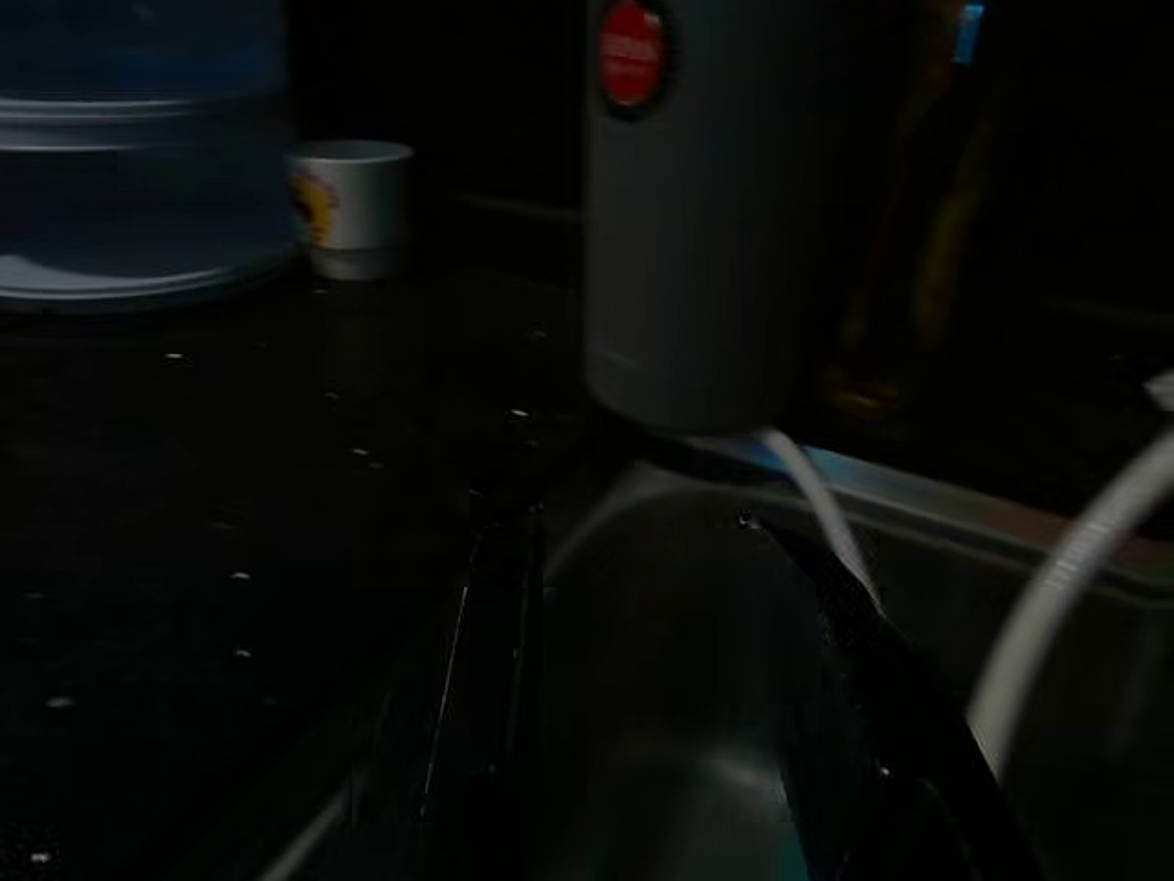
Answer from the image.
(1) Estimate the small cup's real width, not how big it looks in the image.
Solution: It measures about 7 centimetres.
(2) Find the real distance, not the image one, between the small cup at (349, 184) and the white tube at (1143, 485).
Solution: Looks like 44 centimetres.
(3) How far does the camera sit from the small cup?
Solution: Its depth is about 47 centimetres.
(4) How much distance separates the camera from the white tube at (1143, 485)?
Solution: Looks like 21 centimetres.
